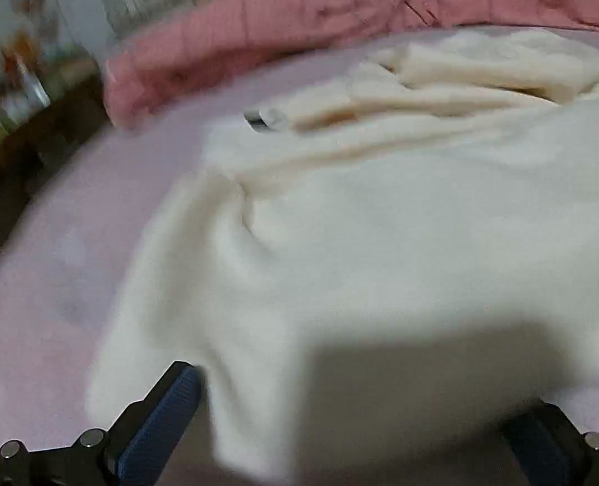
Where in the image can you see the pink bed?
(35, 318)

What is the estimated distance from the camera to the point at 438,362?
3.66 inches

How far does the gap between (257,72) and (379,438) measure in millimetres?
661

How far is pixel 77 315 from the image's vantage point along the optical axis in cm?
20.3

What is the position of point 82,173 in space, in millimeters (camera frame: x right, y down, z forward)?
(-408, -135, 540)

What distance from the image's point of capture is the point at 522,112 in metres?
0.183

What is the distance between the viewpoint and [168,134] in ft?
1.548

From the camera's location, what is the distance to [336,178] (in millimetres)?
184

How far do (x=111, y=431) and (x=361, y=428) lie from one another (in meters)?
0.070

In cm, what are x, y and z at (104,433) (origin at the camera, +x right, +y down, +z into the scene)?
(-5.2, 4.7, 6.7)

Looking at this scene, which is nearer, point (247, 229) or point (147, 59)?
point (247, 229)

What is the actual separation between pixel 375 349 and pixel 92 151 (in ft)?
2.548

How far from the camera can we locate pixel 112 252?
0.254 meters

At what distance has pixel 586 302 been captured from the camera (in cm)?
8.4

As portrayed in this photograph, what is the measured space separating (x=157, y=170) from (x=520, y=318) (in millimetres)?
375

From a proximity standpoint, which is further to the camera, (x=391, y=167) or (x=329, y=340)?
(x=391, y=167)

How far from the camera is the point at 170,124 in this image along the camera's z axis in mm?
519

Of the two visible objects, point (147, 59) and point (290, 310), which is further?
point (147, 59)
